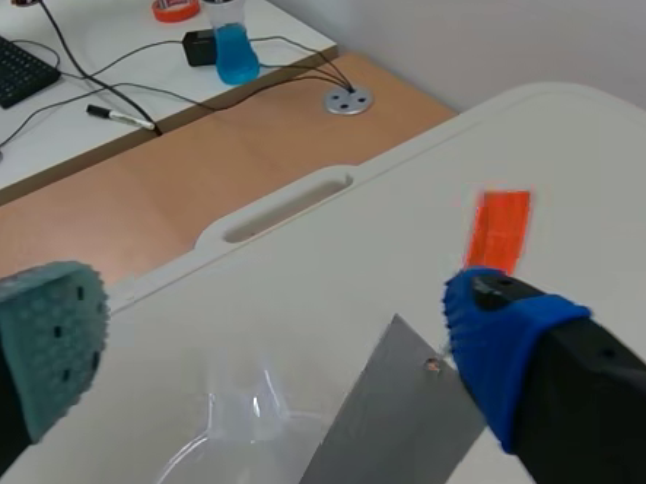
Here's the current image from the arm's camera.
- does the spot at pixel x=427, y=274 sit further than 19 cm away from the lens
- yes
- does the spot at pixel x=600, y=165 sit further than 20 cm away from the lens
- yes
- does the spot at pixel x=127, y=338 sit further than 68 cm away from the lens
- no
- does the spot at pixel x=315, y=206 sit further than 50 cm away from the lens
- no
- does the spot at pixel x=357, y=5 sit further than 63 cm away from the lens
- yes
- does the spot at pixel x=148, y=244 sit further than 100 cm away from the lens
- no
